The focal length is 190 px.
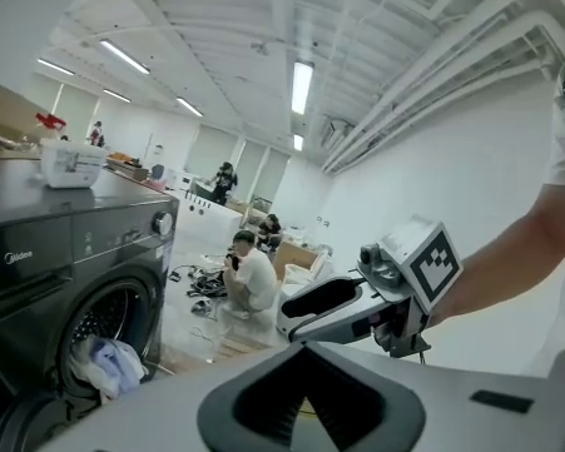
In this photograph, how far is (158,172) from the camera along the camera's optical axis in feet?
16.00

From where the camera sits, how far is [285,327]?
170.5 cm

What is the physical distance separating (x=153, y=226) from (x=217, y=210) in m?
3.00

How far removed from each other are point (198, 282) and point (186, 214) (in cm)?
181.4

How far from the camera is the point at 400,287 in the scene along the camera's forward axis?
15.6cm

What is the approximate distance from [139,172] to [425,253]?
5.00 meters

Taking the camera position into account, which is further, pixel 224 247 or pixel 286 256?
pixel 224 247

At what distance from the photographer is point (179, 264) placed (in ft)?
7.27

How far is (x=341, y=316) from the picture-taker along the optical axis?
0.16 metres

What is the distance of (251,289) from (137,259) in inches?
51.45

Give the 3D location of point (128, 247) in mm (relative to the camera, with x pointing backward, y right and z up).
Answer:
(-391, -371, -42)

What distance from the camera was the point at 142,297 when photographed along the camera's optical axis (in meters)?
0.51

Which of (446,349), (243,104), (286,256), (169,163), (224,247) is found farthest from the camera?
(169,163)

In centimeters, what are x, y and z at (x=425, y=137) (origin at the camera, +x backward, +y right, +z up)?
(-149.1, 135.5, 91.0)

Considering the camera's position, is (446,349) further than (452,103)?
No

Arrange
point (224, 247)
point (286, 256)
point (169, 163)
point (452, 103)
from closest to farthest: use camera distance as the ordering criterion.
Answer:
point (452, 103) → point (286, 256) → point (224, 247) → point (169, 163)

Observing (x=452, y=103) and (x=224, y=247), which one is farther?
(x=224, y=247)

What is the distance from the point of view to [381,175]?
7.314ft

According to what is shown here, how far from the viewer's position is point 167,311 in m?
1.44

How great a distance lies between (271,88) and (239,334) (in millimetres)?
3517

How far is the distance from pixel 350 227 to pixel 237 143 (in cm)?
422.8

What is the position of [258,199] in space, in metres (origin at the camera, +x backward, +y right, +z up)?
(-5.306, -0.666, 0.739)

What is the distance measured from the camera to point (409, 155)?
5.602 feet
